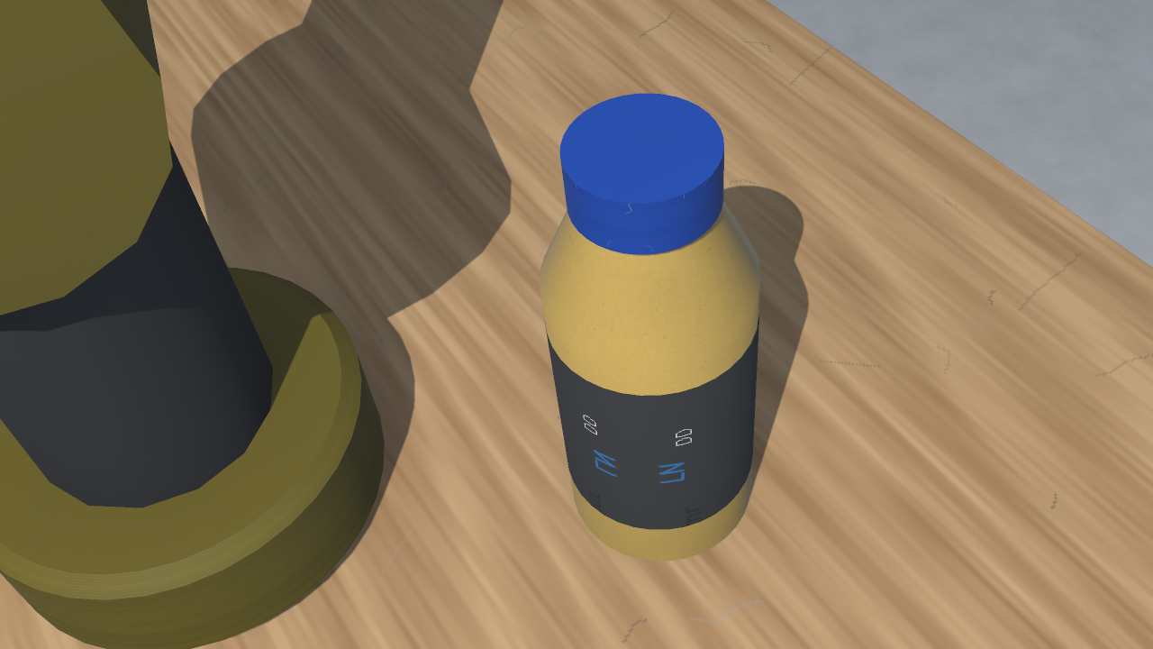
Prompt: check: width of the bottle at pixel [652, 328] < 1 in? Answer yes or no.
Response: no

